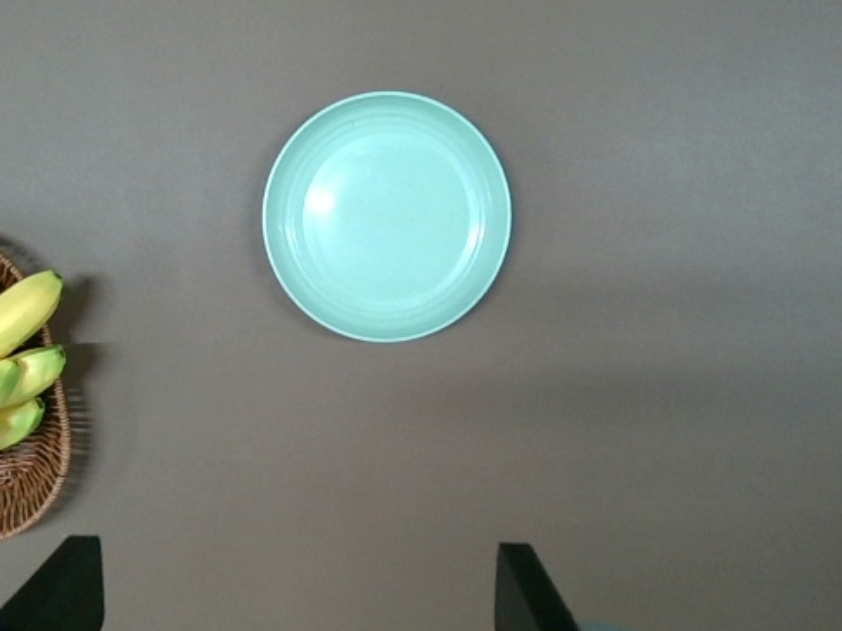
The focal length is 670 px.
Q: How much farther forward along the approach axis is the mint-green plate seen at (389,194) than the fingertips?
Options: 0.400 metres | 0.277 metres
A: 0.400 metres
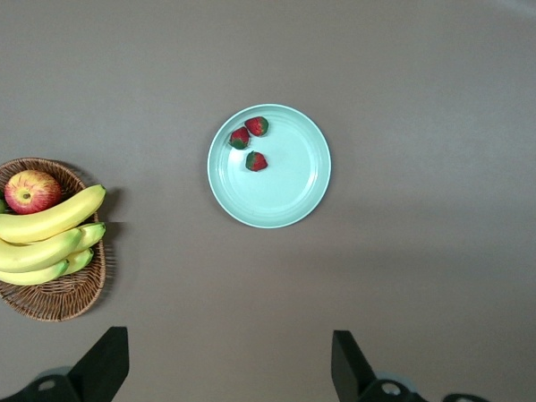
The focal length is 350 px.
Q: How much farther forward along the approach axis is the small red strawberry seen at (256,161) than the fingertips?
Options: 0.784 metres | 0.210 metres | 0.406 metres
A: 0.406 metres
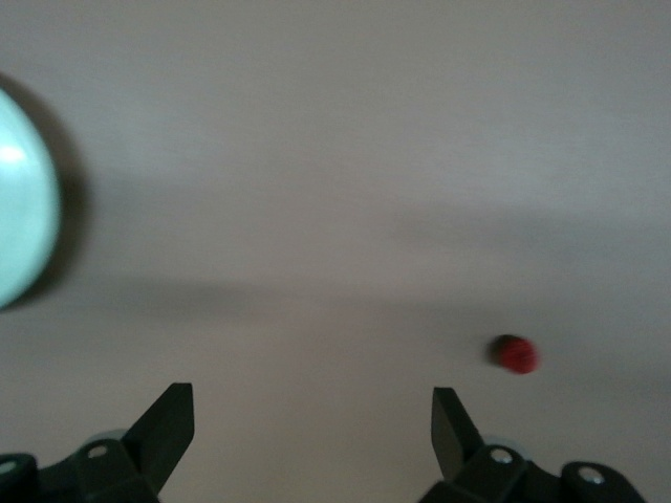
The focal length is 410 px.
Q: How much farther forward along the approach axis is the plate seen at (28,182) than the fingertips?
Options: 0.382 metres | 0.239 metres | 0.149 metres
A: 0.149 metres
